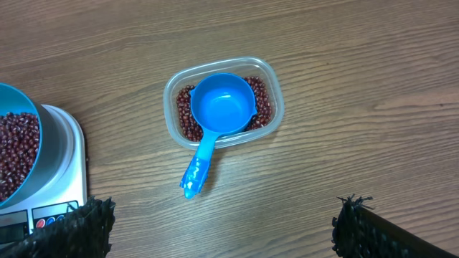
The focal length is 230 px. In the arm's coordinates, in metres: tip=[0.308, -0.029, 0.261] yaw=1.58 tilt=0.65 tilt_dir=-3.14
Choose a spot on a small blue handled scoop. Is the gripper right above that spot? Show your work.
Small blue handled scoop: at (223, 106)
Spot straight below the gripper: (228, 190)
Error right in the image ≈ -0.007 m
Error up in the image ≈ 0.127 m
Image right, in the arm's axes = (cos(yaw), sin(yaw)) = (cos(1.58), sin(1.58)) = (-0.009, 1.000)
Image up, in the arm's axes = (-sin(yaw), cos(yaw)) = (-1.000, -0.009)
Move = error right × image right + error up × image up = -0.007 × (-0.009, 1.000) + 0.127 × (-1.000, -0.009) = (-0.127, -0.008) m
Target = tip + move = (0.308, -0.029) + (-0.127, -0.008) = (0.181, -0.037) m
Distance to move = √((-0.127)² + (-0.008)²) = 0.127 m
Lined up (within 0.02 m)? 0.127 ≥ 0.02, so no
